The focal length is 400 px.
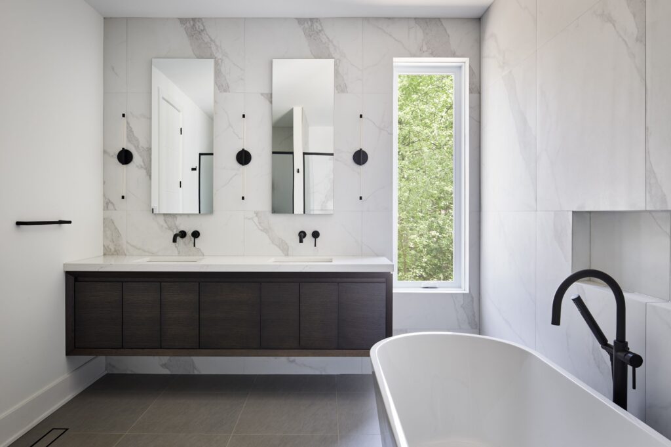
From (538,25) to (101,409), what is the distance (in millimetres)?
3442

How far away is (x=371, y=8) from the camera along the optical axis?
295 centimetres

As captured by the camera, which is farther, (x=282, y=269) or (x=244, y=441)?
(x=282, y=269)

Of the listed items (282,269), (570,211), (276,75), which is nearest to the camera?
(570,211)

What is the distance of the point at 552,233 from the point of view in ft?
7.02

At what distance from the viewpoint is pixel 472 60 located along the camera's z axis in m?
3.14

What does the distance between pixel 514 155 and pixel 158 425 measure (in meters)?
2.69

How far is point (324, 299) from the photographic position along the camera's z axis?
2605 millimetres

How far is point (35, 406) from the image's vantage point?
2.31 m

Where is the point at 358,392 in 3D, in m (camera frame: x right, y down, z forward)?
(0.16, 1.16, 2.76)

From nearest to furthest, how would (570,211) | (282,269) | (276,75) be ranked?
(570,211), (282,269), (276,75)

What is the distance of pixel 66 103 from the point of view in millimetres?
2611

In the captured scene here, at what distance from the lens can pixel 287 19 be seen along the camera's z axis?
310cm

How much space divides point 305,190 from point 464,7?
1777mm

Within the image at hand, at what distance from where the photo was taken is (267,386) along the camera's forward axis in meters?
2.87

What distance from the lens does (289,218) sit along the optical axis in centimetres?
313

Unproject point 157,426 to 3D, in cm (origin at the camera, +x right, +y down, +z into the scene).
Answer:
(-102, 116, 231)

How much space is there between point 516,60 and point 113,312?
3031 mm

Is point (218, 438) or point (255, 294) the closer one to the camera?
point (218, 438)

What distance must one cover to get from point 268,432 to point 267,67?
99.4 inches

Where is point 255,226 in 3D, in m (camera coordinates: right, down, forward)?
(-0.62, 0.02, 3.12)

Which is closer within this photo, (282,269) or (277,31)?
(282,269)

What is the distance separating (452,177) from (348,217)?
0.91 meters
